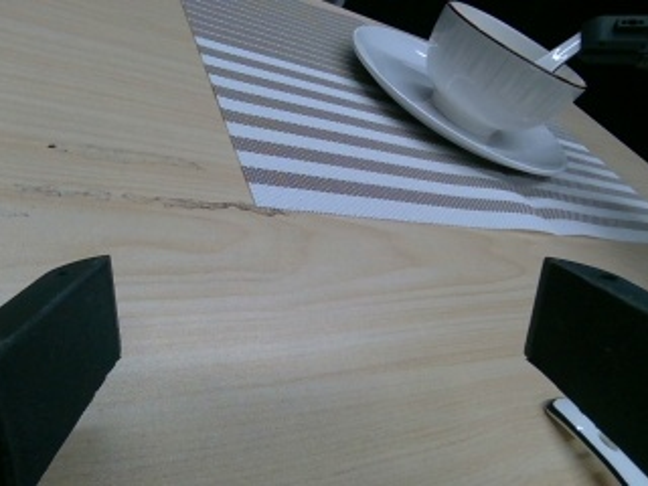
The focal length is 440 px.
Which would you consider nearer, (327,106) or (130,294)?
(130,294)

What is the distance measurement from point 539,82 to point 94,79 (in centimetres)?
26.6

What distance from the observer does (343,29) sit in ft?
1.35

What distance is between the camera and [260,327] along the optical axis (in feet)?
0.47

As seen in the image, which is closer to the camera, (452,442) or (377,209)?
(452,442)

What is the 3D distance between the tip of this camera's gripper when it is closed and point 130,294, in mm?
59

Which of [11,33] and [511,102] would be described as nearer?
[11,33]

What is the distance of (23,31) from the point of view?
0.19 metres

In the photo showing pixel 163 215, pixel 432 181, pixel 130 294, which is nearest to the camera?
pixel 130 294

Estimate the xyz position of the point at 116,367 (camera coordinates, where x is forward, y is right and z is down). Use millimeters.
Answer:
(111, -55, 33)

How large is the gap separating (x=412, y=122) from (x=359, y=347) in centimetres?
21.5

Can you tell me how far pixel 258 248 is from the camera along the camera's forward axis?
16.7cm

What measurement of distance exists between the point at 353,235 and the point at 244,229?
0.05 m

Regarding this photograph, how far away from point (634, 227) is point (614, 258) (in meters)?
0.09

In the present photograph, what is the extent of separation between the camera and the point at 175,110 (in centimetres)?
20.3

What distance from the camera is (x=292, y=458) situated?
0.386ft

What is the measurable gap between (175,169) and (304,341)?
0.09m

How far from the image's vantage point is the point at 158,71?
0.22m

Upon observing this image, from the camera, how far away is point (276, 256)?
168mm

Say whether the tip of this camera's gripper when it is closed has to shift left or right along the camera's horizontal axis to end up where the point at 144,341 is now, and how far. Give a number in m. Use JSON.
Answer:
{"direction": "left", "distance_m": 0.050}

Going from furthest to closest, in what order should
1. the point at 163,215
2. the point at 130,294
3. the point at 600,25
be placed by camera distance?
1. the point at 600,25
2. the point at 163,215
3. the point at 130,294

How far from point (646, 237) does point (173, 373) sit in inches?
15.78

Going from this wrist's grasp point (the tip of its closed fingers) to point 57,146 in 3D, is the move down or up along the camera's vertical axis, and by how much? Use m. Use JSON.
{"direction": "up", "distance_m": 0.043}

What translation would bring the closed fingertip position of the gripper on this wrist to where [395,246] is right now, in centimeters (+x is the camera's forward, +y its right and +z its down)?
(9.6, 3.4, -0.6)

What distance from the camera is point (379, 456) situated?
0.428 ft

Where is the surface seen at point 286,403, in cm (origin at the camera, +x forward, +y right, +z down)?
(12.8, -1.1, 4.7)

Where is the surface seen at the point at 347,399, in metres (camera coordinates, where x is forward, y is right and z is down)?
(0.139, 0.007, 0.049)
